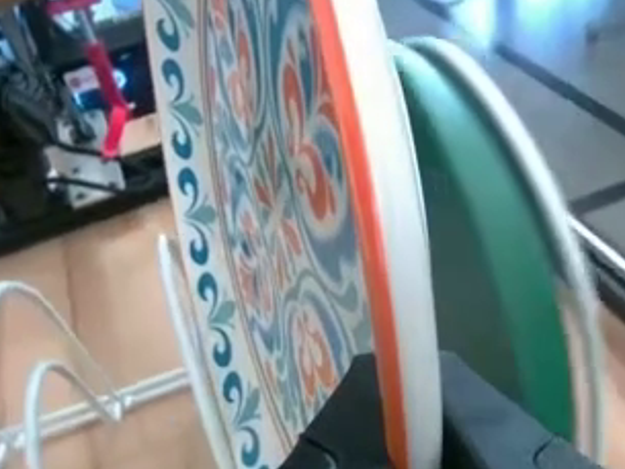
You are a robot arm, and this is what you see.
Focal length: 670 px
Question: Could you estimate how far the spot at x=271, y=437 is from the camera?
[A] 18.4 cm
[B] 4.4 cm
[C] 9.0 cm
Answer: A

Question: Which is closest to the camera between the spot at x=595, y=84 and the spot at x=285, y=15?
[A] the spot at x=595, y=84
[B] the spot at x=285, y=15
Answer: B

Question: Depth to the spot at x=113, y=443, please.
[A] 78.1 cm
[B] 43.6 cm
Answer: B

Question: Could you figure out which of the spot at x=412, y=13 and the spot at x=240, y=332 is farther away?
[A] the spot at x=240, y=332
[B] the spot at x=412, y=13
Answer: B

Question: What depth would a depth sensor at the camera report for the spot at x=144, y=195?
[A] 65.9 cm
[B] 118.4 cm
Answer: A

Question: So how far is the spot at x=285, y=15 from the spot at x=271, y=437?
[A] 35.7 cm
[B] 11.1 cm
[C] 24.2 cm
[D] 16.4 cm
Answer: B

Question: The spot at x=595, y=84 to the spot at x=240, y=332, how far?
[A] 113.1 cm
[B] 244.2 cm
[C] 527.4 cm
[D] 1139.1 cm
Answer: B

